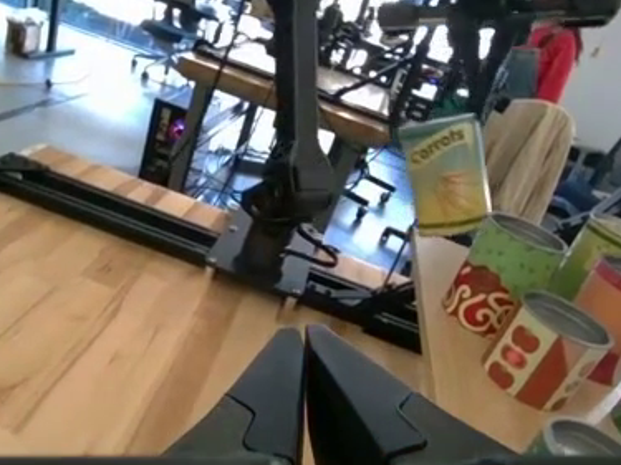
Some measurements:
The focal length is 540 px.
[INFO] side offset from the fingertips to the green-labelled can @ 608,235: Right: 28 cm
[INFO] forward reach from the fingertips to the green-labelled can @ 608,235: 32 cm
